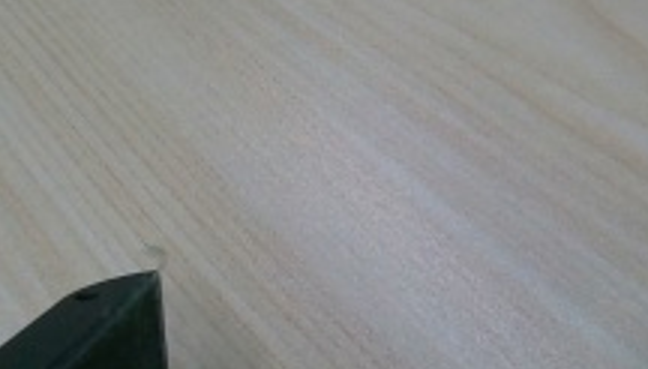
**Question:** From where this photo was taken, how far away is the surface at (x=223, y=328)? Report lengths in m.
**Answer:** It's about 0.107 metres away.

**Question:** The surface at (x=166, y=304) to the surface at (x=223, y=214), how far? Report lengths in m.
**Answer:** I get 0.019 metres.

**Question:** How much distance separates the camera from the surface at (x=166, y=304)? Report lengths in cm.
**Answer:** Maybe 11.0 centimetres.

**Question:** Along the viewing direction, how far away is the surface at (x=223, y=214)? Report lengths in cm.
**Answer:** 12.0 centimetres.

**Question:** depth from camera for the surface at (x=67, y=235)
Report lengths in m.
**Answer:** Approximately 0.120 metres.

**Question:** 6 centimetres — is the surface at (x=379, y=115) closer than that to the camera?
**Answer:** No

